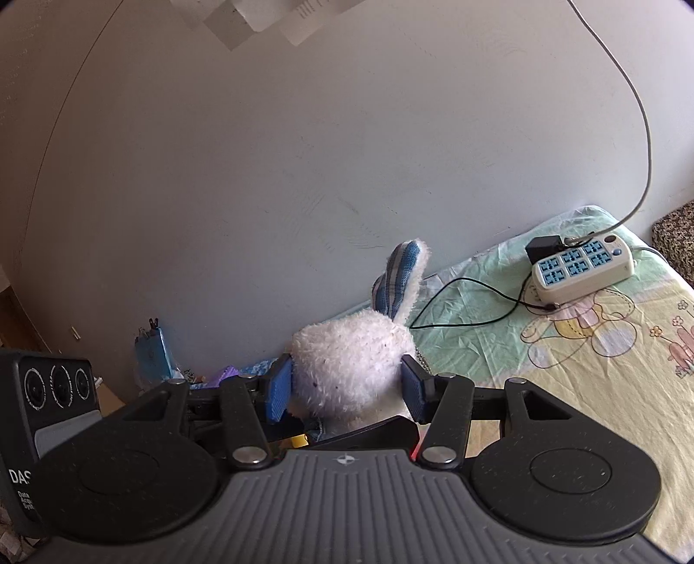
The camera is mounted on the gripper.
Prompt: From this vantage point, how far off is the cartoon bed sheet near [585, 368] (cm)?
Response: I'd say 29.0 cm.

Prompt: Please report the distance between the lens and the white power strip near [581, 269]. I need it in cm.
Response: It's roughly 37.9 cm from the lens.

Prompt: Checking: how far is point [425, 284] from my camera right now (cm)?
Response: The camera is 67.4 cm from point [425, 284].

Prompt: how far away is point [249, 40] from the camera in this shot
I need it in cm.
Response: 54.3 cm.

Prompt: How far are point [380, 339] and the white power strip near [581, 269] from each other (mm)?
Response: 408 mm or so.

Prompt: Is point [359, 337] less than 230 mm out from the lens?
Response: yep

